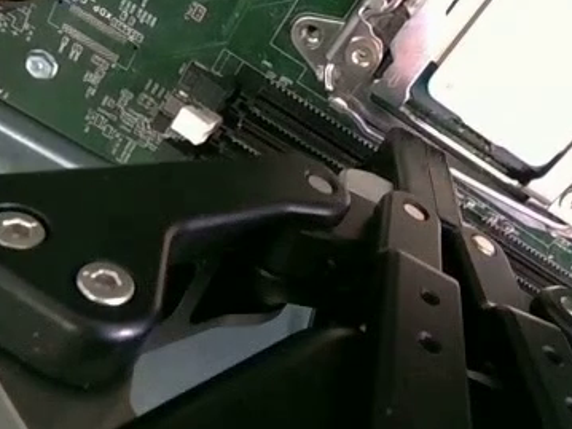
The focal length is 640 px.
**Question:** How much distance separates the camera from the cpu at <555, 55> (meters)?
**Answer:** ~0.138 metres

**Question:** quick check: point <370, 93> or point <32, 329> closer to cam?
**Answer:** point <32, 329>

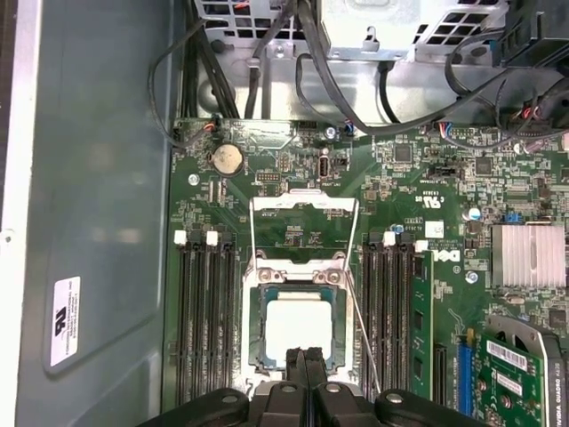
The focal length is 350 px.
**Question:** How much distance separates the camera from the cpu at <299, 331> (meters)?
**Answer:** ~0.231 metres

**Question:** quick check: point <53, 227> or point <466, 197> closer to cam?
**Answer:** point <53, 227>

